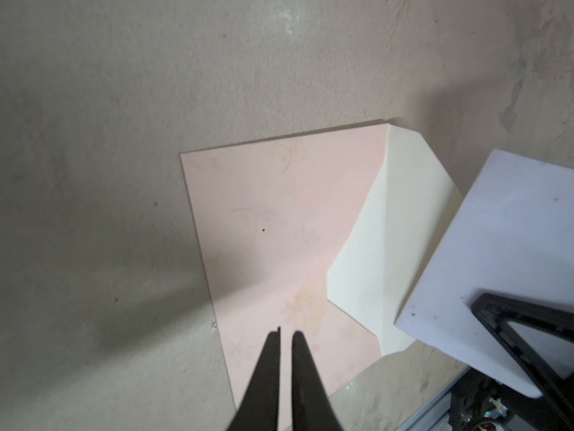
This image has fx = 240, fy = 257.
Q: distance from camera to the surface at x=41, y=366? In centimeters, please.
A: 8.5 cm.
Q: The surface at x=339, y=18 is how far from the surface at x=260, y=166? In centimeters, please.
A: 7.4 cm.
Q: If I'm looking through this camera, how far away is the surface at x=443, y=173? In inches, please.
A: 6.8 in.
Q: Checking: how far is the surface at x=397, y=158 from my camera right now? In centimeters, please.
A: 14.7 cm.
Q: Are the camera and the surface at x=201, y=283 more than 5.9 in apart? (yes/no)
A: No.
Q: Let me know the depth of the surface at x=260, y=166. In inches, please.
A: 4.2 in.
